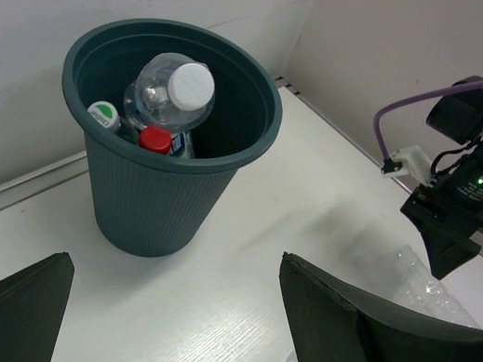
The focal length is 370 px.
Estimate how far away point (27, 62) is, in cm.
46.6
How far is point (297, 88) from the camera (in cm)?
91.2
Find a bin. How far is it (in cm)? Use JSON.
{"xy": [153, 199], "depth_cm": 39.2}
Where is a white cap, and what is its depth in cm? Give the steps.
Position in the image: (190, 81)
Edge pixels: (191, 63), (191, 110)
Apparent size = 110 - 63 = 47 px
Actual size ~ 3.2 cm
Depth = focal length * actual size / apparent size = 370 * 3.2 / 47 = 25.2 cm
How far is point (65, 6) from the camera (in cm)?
44.6
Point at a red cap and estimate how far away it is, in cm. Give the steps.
Position in the image: (154, 139)
Edge pixels: (139, 135), (171, 144)
Apparent size = sqrt((171 - 139)**2 + (144 - 135)**2) = 33 px
Actual size ~ 3.1 cm
Depth = focal length * actual size / apparent size = 370 * 3.1 / 33 = 34.8 cm
